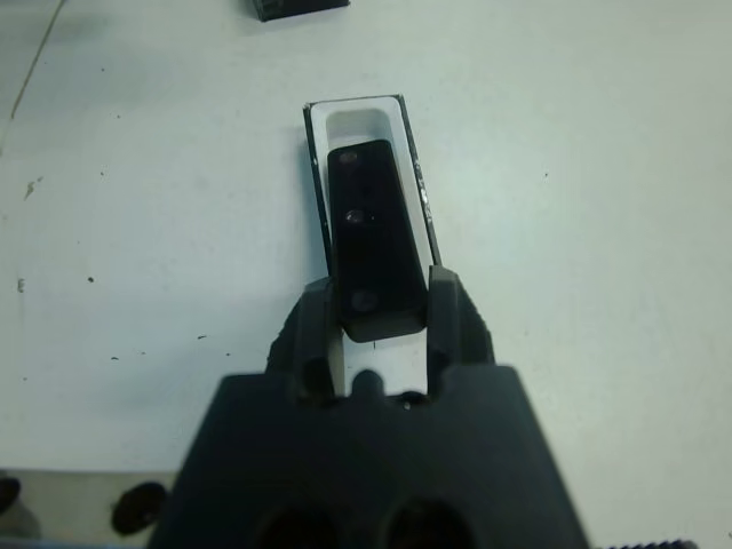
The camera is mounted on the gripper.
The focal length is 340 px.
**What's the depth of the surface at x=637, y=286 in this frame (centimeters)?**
17.4 cm

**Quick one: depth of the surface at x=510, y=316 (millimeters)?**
166 mm

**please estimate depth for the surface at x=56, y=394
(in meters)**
0.145 m

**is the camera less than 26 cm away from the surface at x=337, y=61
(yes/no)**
yes

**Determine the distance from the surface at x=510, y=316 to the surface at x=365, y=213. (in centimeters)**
9.1 cm

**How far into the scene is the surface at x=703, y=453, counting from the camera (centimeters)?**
15.7 cm

